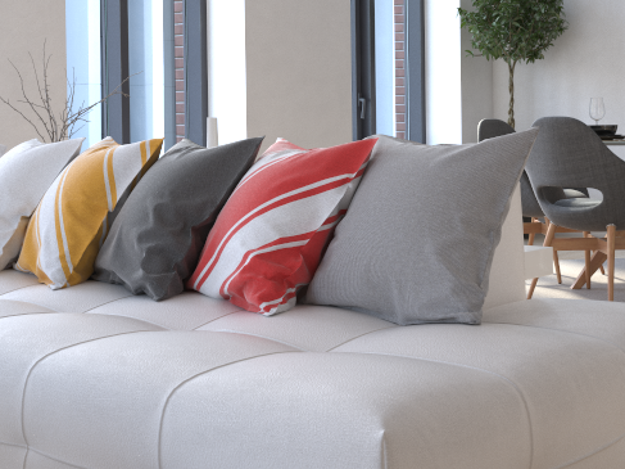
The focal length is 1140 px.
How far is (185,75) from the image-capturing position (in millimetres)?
7226

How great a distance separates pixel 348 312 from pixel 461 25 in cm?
615

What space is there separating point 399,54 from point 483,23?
0.84m

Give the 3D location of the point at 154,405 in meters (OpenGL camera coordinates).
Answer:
(-0.28, -0.30, -2.06)

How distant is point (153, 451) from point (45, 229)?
134 cm

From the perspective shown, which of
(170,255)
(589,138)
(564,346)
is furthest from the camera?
(589,138)

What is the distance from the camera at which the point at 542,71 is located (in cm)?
867

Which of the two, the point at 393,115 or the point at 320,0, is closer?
the point at 320,0

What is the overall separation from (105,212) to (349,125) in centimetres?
463

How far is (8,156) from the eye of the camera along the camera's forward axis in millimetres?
3639

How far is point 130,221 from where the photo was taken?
3046 millimetres

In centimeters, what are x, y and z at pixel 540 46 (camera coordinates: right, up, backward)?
(171, 140, -838)

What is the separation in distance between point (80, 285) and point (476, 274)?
1.20 meters

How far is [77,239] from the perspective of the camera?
3.18 meters

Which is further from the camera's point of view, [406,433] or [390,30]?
[390,30]

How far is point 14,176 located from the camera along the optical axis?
3.51 meters

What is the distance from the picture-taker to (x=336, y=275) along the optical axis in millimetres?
2637

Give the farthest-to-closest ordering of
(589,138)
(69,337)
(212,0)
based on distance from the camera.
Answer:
(212,0)
(589,138)
(69,337)

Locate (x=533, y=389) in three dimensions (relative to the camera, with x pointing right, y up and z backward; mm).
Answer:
(397, -278, -2047)

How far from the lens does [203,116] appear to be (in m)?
7.19

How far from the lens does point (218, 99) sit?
715 centimetres

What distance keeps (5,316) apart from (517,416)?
52.3 inches

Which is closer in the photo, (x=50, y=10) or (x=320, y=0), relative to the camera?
(x=50, y=10)
